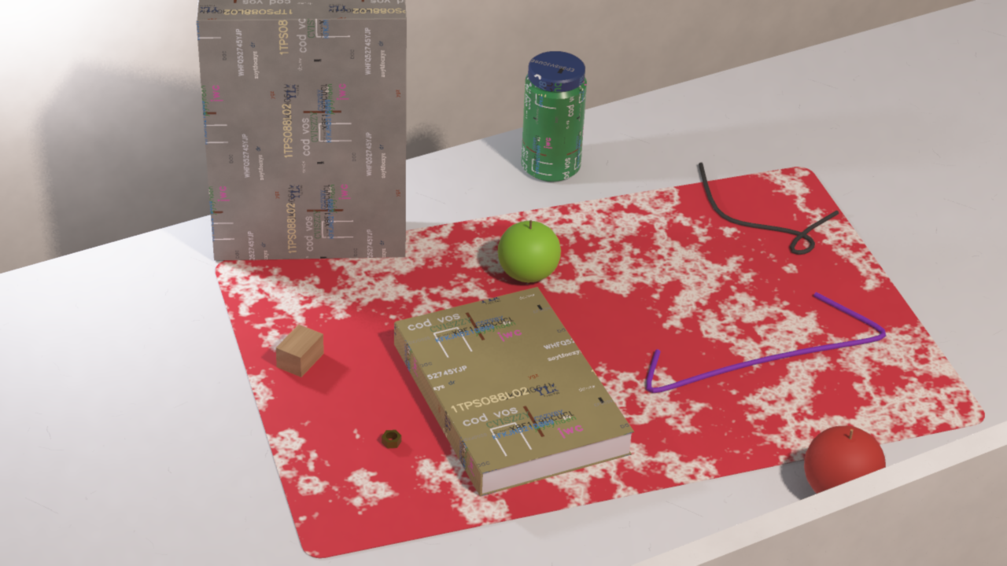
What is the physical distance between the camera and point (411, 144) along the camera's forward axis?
2440mm

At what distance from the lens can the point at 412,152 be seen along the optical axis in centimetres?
244.9

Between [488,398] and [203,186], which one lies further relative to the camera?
[203,186]

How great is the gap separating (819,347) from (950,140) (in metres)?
0.417

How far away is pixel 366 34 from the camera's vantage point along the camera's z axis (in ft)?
6.204

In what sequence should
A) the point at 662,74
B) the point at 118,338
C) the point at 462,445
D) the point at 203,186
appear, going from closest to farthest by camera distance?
1. the point at 462,445
2. the point at 118,338
3. the point at 203,186
4. the point at 662,74

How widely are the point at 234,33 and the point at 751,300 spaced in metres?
0.583

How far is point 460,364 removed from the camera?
1.898m

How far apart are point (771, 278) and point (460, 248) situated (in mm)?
322

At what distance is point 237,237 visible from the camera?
80.10 inches

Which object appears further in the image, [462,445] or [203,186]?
[203,186]

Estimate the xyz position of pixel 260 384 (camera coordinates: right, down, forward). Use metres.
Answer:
(-0.232, 0.097, 1.911)

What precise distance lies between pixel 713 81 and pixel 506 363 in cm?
59.1

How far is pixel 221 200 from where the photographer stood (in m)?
2.003

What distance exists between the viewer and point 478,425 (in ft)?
6.019

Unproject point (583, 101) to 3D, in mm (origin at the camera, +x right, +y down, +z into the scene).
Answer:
(85, -192, 2127)

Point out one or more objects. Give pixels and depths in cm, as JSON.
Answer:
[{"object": "block", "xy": [300, 350], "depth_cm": 191.2}]

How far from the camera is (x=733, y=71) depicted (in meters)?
2.358
